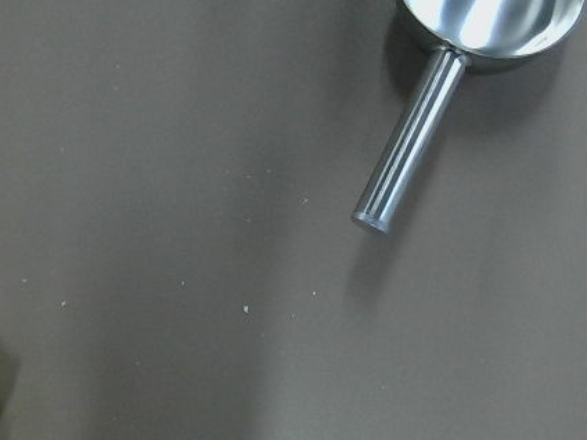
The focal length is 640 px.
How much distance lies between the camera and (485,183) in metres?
0.341

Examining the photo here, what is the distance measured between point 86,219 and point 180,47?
0.351 ft

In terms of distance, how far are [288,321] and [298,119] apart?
11.0 centimetres

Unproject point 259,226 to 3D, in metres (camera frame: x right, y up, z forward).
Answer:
(-0.018, -0.003, 0.348)

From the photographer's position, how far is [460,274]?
33.9cm

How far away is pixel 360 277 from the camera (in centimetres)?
34.3

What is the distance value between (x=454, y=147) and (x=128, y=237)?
18.4cm

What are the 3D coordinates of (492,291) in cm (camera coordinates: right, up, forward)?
(10.6, -3.8, 33.8)

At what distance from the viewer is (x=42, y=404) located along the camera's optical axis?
0.350 meters

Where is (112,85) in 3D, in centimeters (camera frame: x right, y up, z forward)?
(-9.9, 7.4, 35.8)

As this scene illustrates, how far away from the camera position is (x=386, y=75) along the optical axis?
348mm

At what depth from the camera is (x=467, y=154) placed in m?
0.342

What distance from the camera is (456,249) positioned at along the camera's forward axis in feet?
1.116

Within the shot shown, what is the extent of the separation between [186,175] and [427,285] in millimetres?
143

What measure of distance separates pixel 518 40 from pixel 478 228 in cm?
10.0

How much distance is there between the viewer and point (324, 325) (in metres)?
0.343

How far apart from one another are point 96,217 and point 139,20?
112mm

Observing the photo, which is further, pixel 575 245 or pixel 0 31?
pixel 0 31

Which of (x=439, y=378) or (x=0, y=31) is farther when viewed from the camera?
(x=0, y=31)

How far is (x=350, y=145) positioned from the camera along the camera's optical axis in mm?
347

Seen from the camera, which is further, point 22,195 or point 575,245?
point 22,195
